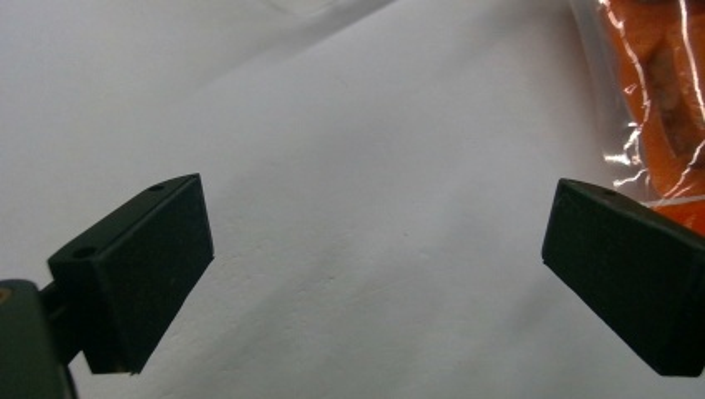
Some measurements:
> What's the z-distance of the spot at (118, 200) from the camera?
Roughly 6.0 inches.
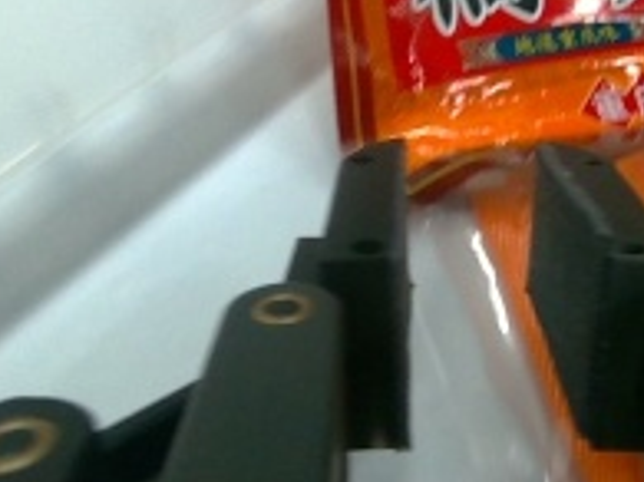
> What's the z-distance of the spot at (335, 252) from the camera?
Roughly 3.3 inches.
